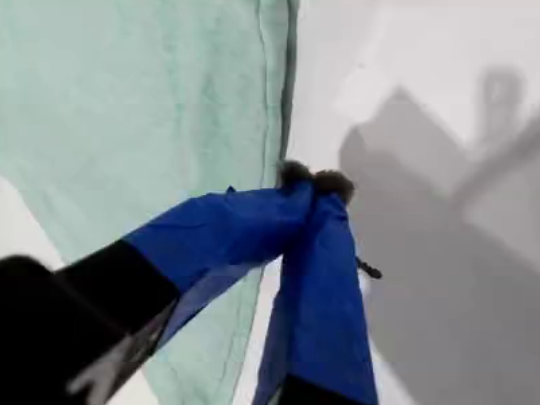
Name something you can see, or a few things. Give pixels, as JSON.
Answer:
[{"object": "t-shirt", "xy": [121, 70]}]

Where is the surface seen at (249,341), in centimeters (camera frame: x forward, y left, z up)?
(22.8, 0.7, -4.8)

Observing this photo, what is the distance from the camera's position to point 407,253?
16.6 cm

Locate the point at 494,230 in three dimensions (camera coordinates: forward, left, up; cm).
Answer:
(14.7, -5.1, -0.6)

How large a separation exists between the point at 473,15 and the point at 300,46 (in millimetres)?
54

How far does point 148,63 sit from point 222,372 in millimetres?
121

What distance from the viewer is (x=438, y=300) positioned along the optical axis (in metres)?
0.161

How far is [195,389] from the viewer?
0.873ft

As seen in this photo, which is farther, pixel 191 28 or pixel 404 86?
pixel 191 28

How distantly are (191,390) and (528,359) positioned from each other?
0.520 ft

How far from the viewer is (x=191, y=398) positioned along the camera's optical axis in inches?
10.64

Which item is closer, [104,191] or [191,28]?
[191,28]

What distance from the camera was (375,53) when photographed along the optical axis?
0.167 meters

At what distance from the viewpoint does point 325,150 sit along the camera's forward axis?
0.603 ft

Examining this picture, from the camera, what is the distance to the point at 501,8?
0.141 metres

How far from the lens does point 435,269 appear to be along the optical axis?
0.160 meters

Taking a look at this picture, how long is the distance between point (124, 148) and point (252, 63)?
103 millimetres

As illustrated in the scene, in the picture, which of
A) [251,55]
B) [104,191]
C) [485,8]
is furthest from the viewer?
[104,191]
